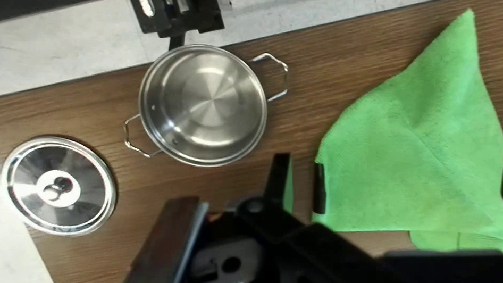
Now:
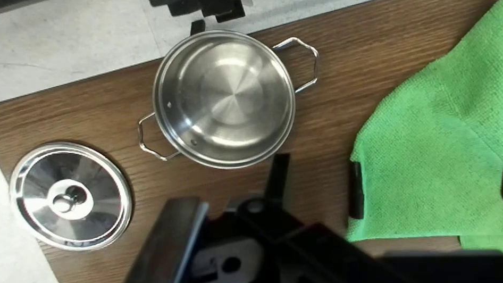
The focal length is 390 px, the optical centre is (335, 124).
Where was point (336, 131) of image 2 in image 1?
[303, 135]
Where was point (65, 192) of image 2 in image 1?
[54, 182]
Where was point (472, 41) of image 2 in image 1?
[422, 63]
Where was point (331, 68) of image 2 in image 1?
[300, 80]
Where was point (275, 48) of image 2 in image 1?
[250, 61]
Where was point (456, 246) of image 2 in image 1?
[408, 240]
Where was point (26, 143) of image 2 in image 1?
[18, 136]
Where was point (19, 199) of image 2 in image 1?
[10, 187]
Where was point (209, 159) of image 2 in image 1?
[188, 157]
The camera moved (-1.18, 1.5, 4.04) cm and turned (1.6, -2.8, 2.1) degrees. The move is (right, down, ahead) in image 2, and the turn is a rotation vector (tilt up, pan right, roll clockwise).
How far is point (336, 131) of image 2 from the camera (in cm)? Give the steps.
Match in image 1: (303, 135)
Lens distortion: small
Without the rotation = (303, 135) rotated by (-1.6, 2.8, -2.1) degrees = (323, 147)
Parallax in y = 147 - 131 = 16 px
Pixels from centre = 147 - 124 = 23 px
Depth = (focal length * move down - pixels from centre * move ahead) / parallax = (390 * 1.5 - 23 * 4.04) / 16 = (585 - 92.92) / 16 = 492.08 / 16 = 30.8 cm
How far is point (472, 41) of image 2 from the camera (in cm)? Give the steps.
Match in image 1: (422, 63)
Lens distortion: small
Without the rotation = (422, 63) rotated by (-1.6, 2.8, -2.1) degrees = (440, 70)
Parallax in x = 440 - 472 = -32 px
Pixels from centre = 440 - 335 = 105 px
Depth = (focal length * move right - pixels from centre * move ahead) / parallax = (390 * (-1.18) - 105 * 4.04) / (-32) = (-460.2 - 424.2) / (-32) = -884.4 / (-32) = 27.6 cm
